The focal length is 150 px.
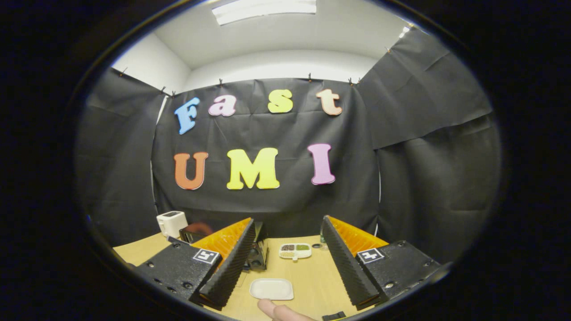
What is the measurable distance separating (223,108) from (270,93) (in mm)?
418

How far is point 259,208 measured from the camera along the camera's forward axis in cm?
86.9

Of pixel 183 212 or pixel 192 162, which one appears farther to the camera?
pixel 192 162

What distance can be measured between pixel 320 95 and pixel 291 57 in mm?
918

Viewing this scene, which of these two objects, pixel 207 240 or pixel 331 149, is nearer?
pixel 207 240

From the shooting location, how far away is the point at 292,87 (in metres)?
1.094

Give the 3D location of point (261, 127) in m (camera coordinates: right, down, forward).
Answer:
(-0.183, -0.303, 1.008)

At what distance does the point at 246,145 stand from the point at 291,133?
33.6 centimetres

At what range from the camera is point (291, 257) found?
53.1cm

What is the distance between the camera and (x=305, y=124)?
101.9 cm

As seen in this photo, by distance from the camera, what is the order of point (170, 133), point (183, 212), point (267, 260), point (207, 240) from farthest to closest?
point (170, 133) → point (183, 212) → point (267, 260) → point (207, 240)

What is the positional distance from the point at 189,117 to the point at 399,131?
5.127ft

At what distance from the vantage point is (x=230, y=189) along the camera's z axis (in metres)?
0.890

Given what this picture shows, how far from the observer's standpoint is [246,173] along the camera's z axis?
930 millimetres

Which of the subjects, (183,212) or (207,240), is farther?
(183,212)

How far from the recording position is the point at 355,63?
50.49 inches

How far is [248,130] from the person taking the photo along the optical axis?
996 millimetres

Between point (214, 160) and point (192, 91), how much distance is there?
0.855m

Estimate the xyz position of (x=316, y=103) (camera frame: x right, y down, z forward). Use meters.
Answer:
(0.243, -0.561, 1.066)

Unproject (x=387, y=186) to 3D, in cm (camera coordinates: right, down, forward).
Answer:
(69.1, 17.8, 78.5)

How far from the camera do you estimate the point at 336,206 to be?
891mm

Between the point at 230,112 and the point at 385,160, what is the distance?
4.061 feet

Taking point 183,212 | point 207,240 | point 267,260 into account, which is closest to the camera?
point 207,240
